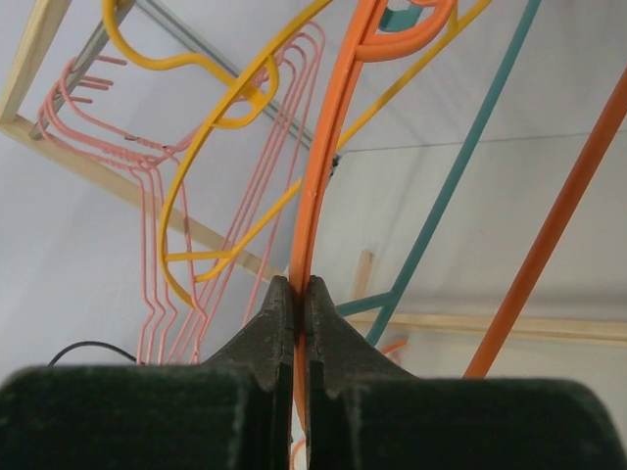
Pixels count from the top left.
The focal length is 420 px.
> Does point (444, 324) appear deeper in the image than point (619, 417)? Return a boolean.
True
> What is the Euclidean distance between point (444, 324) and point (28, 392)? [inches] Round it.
25
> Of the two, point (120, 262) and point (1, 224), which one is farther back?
point (120, 262)
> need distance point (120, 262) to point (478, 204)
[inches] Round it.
27
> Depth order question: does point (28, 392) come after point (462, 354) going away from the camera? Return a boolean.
False
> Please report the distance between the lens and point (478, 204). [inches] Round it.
27
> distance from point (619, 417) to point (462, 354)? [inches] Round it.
7
